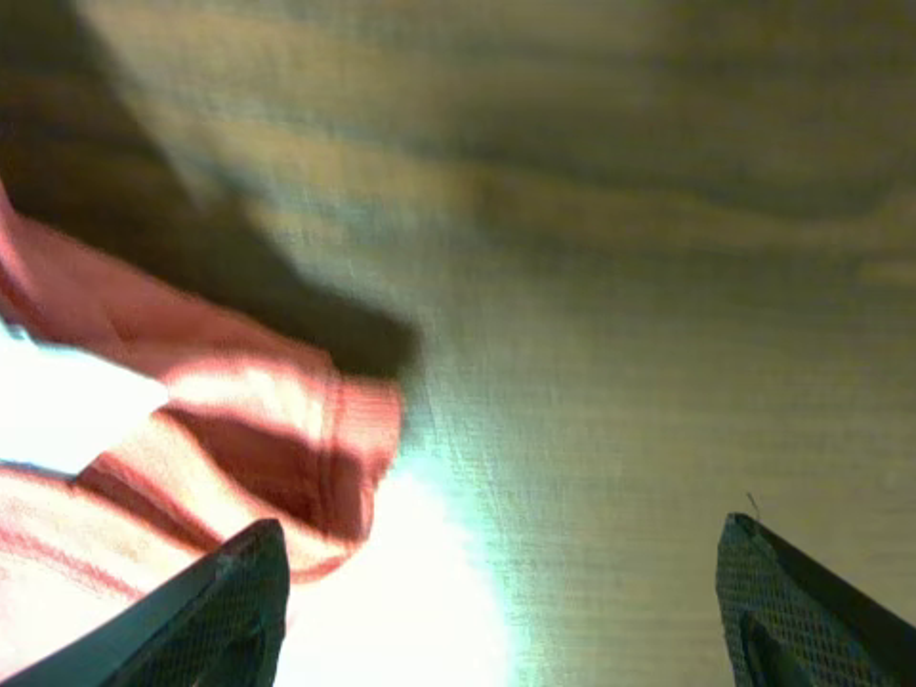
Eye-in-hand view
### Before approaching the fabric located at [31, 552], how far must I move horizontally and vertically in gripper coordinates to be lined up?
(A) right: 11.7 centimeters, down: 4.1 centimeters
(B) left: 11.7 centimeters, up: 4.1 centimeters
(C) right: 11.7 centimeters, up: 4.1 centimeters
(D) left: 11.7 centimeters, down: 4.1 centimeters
(D) left: 11.7 centimeters, down: 4.1 centimeters

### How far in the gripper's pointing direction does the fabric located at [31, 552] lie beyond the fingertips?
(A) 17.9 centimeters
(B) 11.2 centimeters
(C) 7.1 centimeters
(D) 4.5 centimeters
(D) 4.5 centimeters

